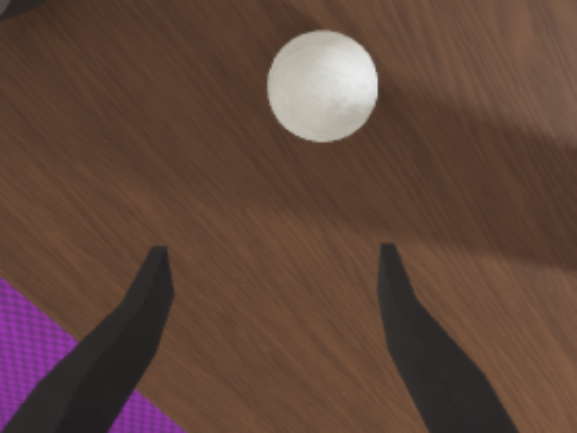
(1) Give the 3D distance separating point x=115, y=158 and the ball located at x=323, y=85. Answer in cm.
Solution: Around 18.1 centimetres.
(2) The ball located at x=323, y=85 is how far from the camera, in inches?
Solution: Depth: 9.5 inches.
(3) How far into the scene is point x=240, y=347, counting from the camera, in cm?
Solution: It's roughly 45.4 centimetres from the lens.
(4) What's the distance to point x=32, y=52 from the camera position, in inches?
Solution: 12.2 inches or so.
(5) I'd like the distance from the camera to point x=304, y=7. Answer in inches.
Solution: 10.8 inches.
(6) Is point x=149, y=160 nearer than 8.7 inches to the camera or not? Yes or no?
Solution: no
